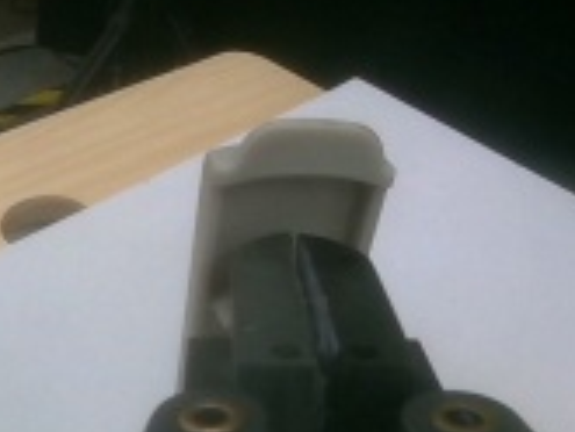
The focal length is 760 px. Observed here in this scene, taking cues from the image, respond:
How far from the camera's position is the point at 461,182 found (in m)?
0.46

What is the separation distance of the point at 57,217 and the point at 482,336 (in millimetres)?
220

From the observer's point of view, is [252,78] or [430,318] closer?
[430,318]

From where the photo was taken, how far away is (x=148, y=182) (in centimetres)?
39.6

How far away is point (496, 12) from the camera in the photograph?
2.652ft

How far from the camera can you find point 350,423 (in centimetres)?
8.0

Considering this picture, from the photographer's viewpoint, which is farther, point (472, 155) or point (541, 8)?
point (541, 8)

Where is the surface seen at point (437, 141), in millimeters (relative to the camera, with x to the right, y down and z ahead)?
(93, -46, 488)

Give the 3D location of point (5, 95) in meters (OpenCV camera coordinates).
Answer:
(-0.645, -0.274, 1.685)

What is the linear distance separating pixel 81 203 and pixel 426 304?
0.19m

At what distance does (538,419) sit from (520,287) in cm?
8.4

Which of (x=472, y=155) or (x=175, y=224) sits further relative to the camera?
(x=472, y=155)

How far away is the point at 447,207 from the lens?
0.43 meters

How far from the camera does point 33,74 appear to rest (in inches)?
69.97

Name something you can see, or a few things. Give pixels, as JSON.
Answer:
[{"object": "lid", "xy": [294, 189]}]

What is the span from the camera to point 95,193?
413 millimetres

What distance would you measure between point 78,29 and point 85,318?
142.6 cm

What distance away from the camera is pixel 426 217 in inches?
16.55
